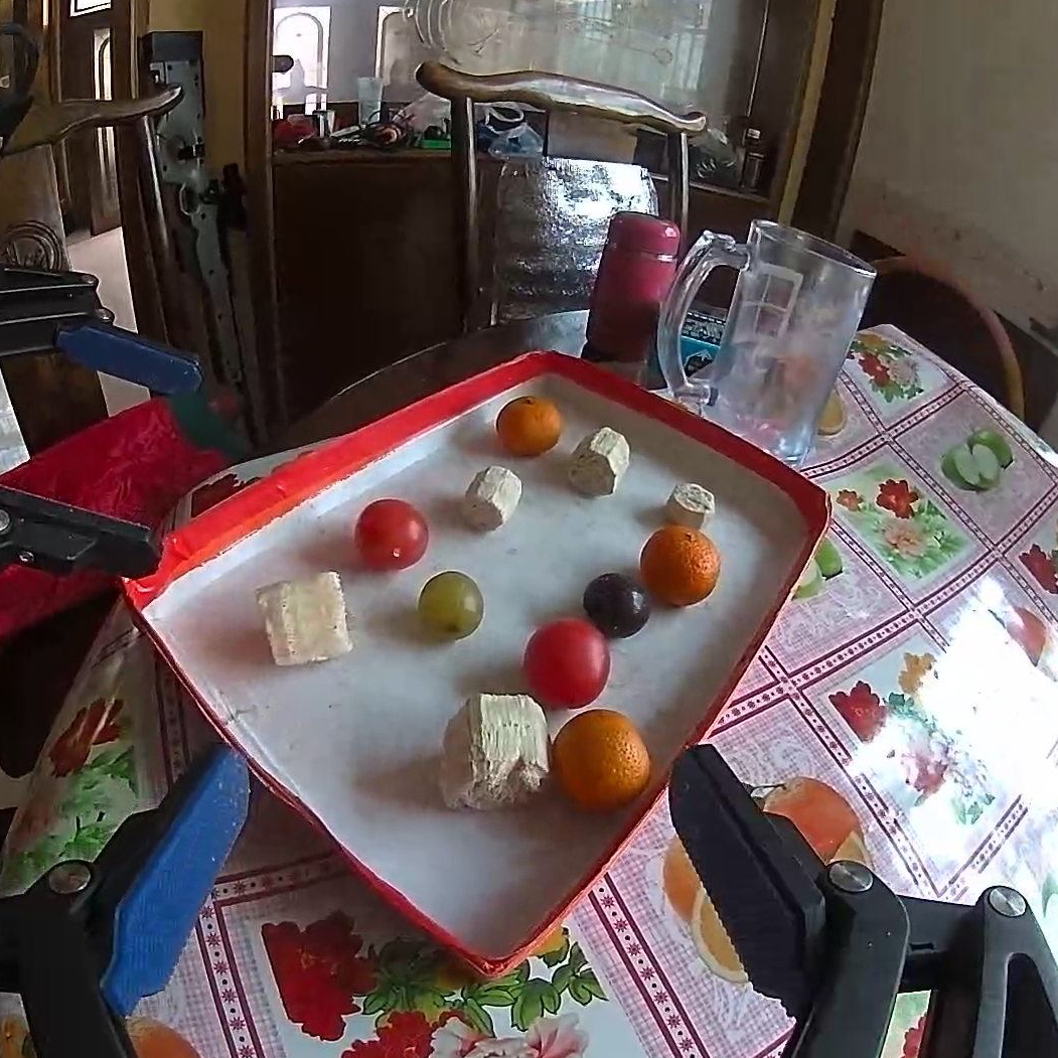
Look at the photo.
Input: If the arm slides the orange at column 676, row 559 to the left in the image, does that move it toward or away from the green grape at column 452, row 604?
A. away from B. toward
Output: B.
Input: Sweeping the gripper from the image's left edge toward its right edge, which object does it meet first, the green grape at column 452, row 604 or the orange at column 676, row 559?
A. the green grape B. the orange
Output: A.
